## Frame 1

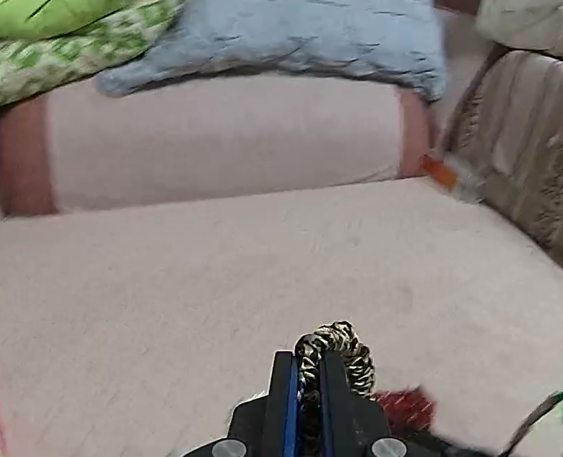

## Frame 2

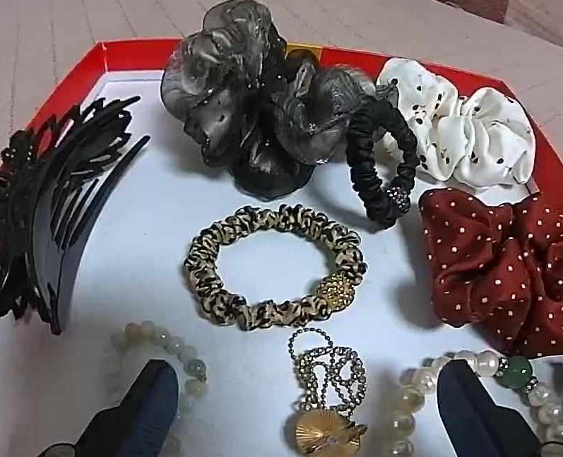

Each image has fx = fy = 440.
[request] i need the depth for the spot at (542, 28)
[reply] 45.6 centimetres
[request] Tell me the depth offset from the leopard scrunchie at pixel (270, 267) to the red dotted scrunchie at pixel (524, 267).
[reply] -2.6 centimetres
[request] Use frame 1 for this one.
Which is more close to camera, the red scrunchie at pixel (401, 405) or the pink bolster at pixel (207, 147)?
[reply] the red scrunchie
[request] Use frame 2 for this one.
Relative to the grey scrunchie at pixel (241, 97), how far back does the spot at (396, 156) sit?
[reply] 3.4 centimetres
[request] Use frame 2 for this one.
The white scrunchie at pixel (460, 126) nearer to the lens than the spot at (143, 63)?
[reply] yes
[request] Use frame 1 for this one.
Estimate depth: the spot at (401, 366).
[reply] 42.6 centimetres
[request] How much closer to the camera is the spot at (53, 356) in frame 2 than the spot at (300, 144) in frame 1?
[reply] 59.8 centimetres
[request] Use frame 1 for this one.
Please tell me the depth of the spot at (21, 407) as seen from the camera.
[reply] 30.9 centimetres
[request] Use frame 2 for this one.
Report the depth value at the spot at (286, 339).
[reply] 14.4 centimetres
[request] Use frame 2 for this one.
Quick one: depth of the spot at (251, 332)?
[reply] 14.5 centimetres
